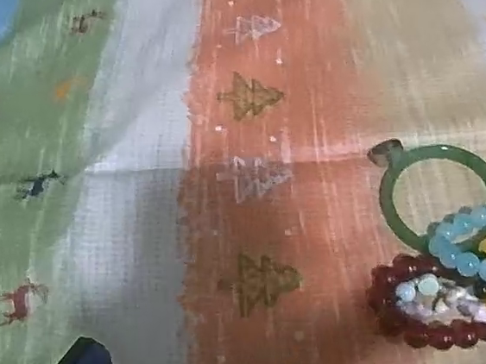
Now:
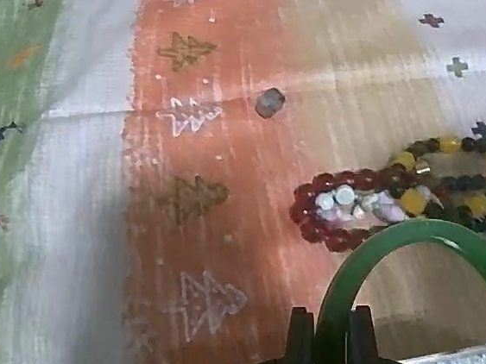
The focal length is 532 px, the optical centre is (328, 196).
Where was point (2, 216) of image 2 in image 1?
[41, 285]
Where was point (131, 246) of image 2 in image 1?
[188, 334]
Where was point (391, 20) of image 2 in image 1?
[476, 70]
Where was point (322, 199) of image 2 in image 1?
[403, 289]
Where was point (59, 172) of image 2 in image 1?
[106, 238]
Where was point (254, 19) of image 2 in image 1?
[326, 62]
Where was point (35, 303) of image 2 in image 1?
out of view
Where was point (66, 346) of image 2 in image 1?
out of view
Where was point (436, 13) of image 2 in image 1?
out of view
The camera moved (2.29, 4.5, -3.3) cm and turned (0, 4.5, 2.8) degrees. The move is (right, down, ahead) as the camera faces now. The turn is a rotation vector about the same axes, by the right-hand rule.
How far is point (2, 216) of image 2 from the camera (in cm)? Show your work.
In image 1: (41, 285)
Lens distortion: too large to triangulate
Depth ≈ 28.5 cm
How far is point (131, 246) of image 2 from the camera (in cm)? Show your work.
In image 1: (188, 334)
Lens distortion: too large to triangulate
Depth ≈ 27.8 cm
